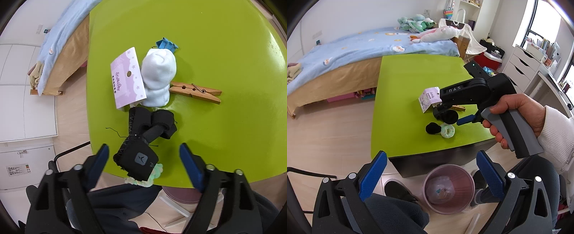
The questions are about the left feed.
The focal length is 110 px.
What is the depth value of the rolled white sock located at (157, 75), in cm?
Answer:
The depth is 9.6 cm.
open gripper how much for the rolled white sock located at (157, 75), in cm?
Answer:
The rolled white sock located at (157, 75): about 3.2 cm.
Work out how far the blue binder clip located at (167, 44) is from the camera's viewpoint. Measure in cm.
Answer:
10.9 cm from the camera.
